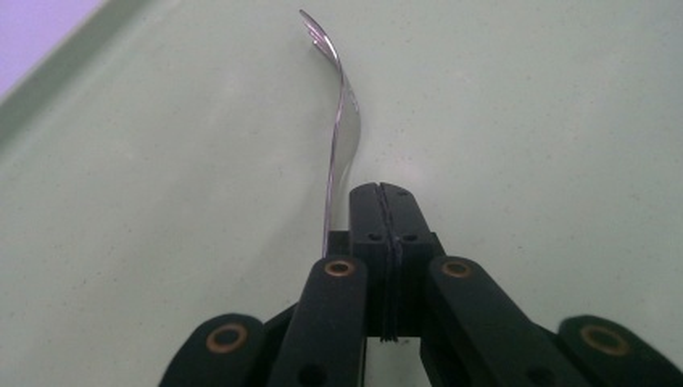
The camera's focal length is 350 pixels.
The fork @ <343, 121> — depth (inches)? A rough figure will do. 5 inches.
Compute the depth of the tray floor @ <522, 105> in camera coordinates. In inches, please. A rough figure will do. 5 inches.
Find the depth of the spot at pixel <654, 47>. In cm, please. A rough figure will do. 14 centimetres.
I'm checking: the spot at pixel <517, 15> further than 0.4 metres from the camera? No.
